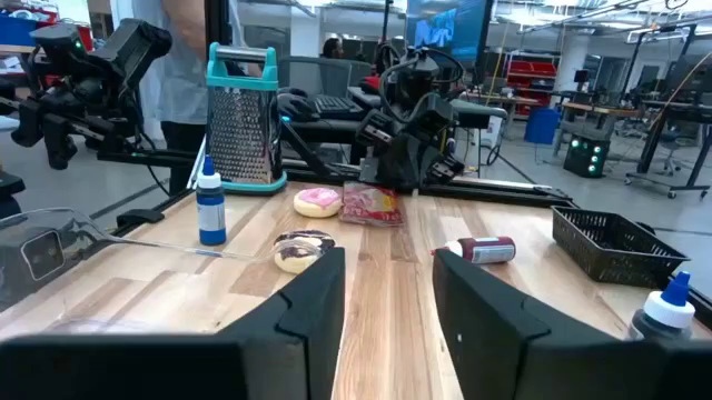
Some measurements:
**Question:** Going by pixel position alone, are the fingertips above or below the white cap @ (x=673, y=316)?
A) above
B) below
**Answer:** A)

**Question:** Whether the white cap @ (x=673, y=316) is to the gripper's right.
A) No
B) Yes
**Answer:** B)

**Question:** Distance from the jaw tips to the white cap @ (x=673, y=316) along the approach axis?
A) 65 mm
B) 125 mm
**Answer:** B)

